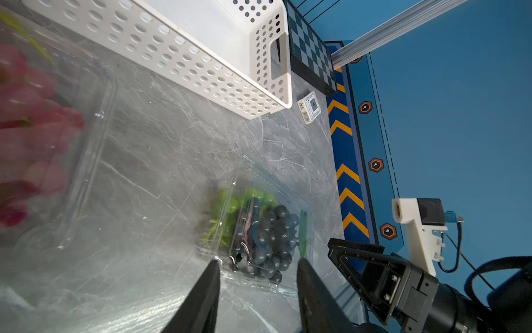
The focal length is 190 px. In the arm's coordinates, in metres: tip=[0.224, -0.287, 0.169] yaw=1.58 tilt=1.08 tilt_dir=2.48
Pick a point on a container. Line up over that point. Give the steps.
Container: pixel (63, 85)
Where the gripper would land: (147, 247)
Error right in the image ≈ -0.088 m
Error up in the image ≈ 0.130 m
Image right, in the arm's axes = (cos(yaw), sin(yaw)) = (cos(1.58), sin(1.58)) = (-0.009, 1.000)
Image up, in the arm's axes = (-sin(yaw), cos(yaw)) = (-1.000, -0.009)
Move = error right · image right + error up · image up = -0.088 · (-0.009, 1.000) + 0.130 · (-1.000, -0.009) = (-0.129, -0.089) m
Goal = tip + move = (0.224, -0.287) + (-0.129, -0.089) = (0.095, -0.376) m
Distance to move = √((-0.129)² + (-0.089)²) = 0.157 m
Lined up before moving (within 0.02 m)? 0.157 ≥ 0.02, so no
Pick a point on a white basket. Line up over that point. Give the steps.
White basket: pixel (237, 28)
Where the gripper would land: (147, 247)
Error right in the image ≈ 0.098 m
Error up in the image ≈ 0.359 m
Image right, in the arm's axes = (cos(yaw), sin(yaw)) = (cos(1.58), sin(1.58)) = (-0.009, 1.000)
Image up, in the arm's axes = (-sin(yaw), cos(yaw)) = (-1.000, -0.009)
Move = error right · image right + error up · image up = 0.098 · (-0.009, 1.000) + 0.359 · (-1.000, -0.009) = (-0.360, 0.095) m
Goal = tip + move = (0.224, -0.287) + (-0.360, 0.095) = (-0.136, -0.192) m
Distance to move = √((-0.360)² + 0.095²) = 0.372 m
Lined up before moving (within 0.02 m)? 0.372 ≥ 0.02, so no
